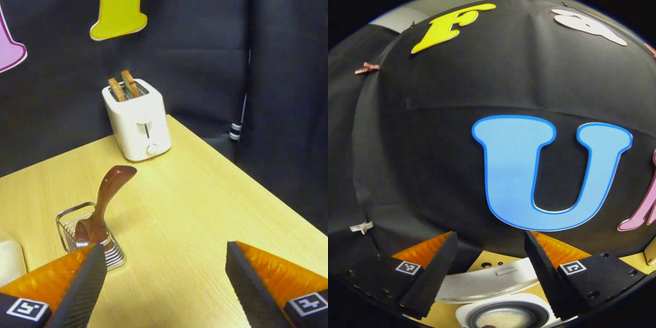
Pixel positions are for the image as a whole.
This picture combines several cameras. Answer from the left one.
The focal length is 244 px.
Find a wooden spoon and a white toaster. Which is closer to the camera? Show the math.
Wooden spoon: at (108, 195), depth ≈ 30.4 cm
White toaster: at (139, 119), depth ≈ 52.9 cm
Depths: 30.4 < 52.9
Closer to the camera: wooden spoon
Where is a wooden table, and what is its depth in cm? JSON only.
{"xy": [184, 199], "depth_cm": 47.6}
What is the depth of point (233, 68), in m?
0.702
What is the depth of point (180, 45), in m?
0.636
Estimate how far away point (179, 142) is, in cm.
64.8
